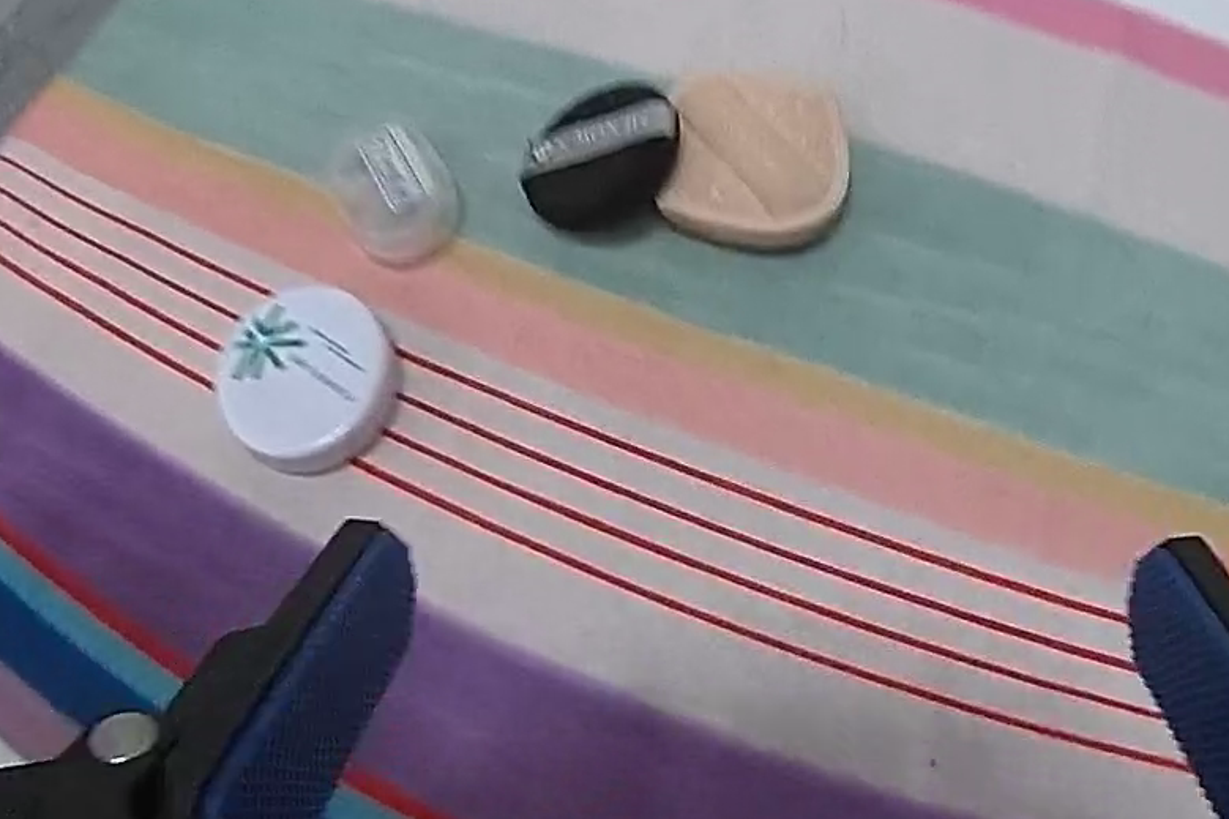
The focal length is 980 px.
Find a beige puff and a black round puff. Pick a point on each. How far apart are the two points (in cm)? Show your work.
Beige puff: pixel (762, 160), depth: about 30.0 cm
Black round puff: pixel (598, 153), depth: about 29.3 cm
Gap across the image: about 5.0 cm
Depth gap = 30.0 - 29.3 = 0.7 cm
Straight-line distance = sqrt(gap across the image^2 + depth gap^2) = sqrt(5.0^2 + 0.7^2) = 5.0 cm
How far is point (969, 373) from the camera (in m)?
0.284
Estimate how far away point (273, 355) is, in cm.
26.0
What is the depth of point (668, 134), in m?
0.288
